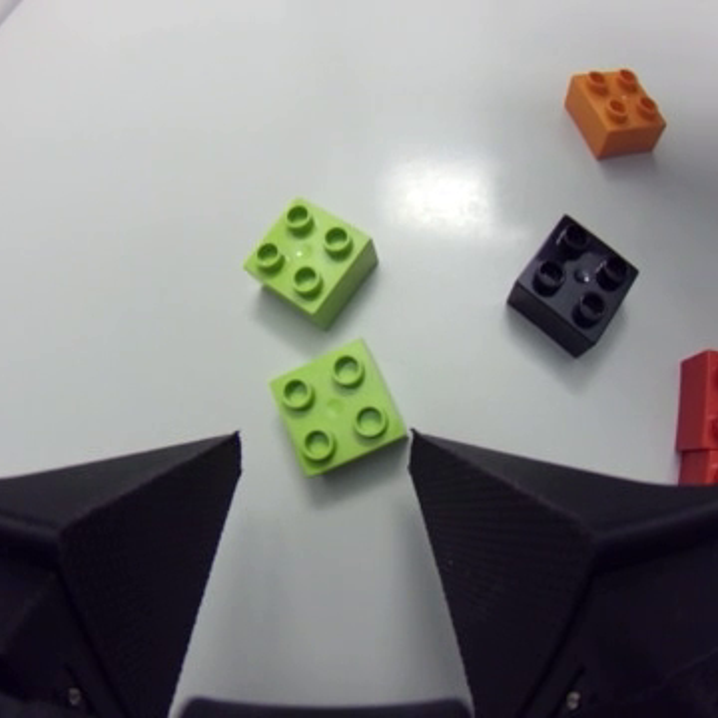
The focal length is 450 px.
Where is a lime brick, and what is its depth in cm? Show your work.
Pixel: (340, 405)
Endpoints: (288, 431), (386, 386)
Span in the image = √((386 - 288)² + (431 - 386)²) = 108 px
Physical span ≈ 3.1 cm
Distance = focal length · physical span / span in the image = 450 · 3.1 / 108 = 12.9 cm
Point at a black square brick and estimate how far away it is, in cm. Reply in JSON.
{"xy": [577, 282], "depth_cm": 12.3}
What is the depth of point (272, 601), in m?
0.134
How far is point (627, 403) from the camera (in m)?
0.124
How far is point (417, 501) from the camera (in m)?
0.125
